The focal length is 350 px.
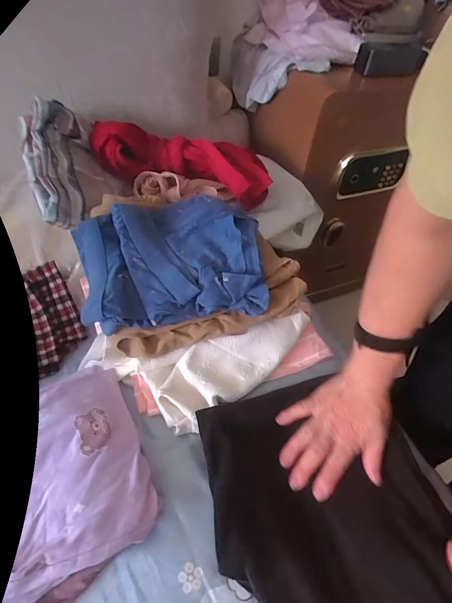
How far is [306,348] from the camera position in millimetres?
539

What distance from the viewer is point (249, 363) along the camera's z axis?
0.496 metres

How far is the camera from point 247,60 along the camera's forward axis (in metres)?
0.837

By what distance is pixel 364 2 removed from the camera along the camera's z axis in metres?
0.761

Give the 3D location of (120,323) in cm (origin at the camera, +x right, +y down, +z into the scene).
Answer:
(-13.1, 2.8, 43.4)

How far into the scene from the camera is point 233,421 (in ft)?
1.432

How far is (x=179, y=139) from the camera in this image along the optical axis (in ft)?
2.360

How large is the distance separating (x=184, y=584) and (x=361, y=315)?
0.329m

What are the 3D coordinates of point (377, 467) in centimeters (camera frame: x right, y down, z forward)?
(18.2, 19.9, 41.9)

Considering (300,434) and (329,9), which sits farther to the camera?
(329,9)

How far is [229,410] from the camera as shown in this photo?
443mm

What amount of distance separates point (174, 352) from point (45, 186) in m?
0.348

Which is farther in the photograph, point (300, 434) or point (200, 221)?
point (200, 221)

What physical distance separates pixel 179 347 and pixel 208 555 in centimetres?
23.6

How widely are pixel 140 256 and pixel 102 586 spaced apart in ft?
1.249

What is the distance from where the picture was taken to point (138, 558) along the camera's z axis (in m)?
0.363

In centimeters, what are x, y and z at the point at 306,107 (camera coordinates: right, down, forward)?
(17.9, -43.5, 78.2)

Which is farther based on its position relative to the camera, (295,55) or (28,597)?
(295,55)

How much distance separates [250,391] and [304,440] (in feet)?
0.302

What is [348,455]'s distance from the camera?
0.419 metres

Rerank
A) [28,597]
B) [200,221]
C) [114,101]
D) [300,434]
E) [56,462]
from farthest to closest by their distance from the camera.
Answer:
[114,101]
[200,221]
[300,434]
[56,462]
[28,597]

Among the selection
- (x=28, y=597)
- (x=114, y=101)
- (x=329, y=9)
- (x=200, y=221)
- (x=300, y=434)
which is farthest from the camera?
(x=329, y=9)

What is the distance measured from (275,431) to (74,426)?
0.801 ft
